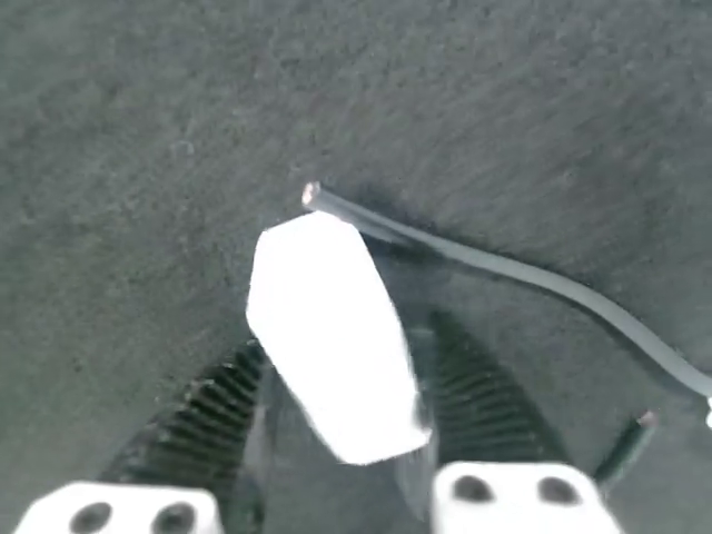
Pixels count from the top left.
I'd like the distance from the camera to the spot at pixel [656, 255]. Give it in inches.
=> 4.8
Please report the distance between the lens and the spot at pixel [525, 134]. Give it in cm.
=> 10.7
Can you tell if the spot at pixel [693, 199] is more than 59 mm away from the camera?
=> yes
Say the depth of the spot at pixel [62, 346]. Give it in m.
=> 0.117
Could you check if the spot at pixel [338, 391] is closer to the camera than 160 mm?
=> yes
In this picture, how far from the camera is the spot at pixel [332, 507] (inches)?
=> 5.8
